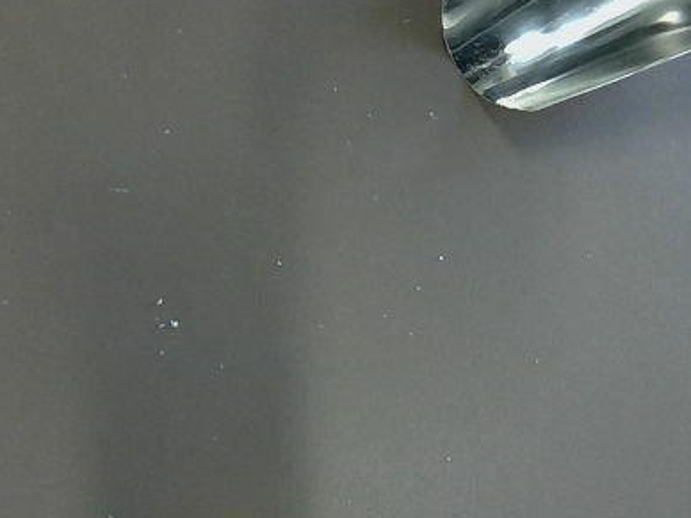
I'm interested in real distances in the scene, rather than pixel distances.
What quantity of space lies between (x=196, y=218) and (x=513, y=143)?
143mm

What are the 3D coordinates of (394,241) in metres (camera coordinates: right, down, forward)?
(0.022, -0.008, 0.361)

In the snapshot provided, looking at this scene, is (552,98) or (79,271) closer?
(552,98)

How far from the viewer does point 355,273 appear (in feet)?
1.191

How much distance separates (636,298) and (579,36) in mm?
117

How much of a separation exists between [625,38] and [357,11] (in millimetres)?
117

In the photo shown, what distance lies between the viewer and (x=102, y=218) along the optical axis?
1.208 feet

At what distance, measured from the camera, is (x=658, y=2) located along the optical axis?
1.060ft

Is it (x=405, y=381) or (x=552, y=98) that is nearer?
(x=552, y=98)

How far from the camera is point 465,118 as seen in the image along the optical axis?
0.357 m

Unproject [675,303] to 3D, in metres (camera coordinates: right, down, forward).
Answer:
(0.146, 0.020, 0.355)

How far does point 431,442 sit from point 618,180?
14.1 cm

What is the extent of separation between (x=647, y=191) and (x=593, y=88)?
54 millimetres

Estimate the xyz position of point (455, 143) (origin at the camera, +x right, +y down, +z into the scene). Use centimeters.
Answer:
(4.8, -5.1, 35.8)

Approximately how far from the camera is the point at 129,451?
0.373 m

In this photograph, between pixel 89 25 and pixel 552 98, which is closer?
pixel 552 98

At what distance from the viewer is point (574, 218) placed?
356 millimetres

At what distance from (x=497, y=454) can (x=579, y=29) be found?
0.187m

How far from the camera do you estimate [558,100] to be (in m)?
0.342

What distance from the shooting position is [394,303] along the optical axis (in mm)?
363

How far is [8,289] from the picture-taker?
0.372 meters
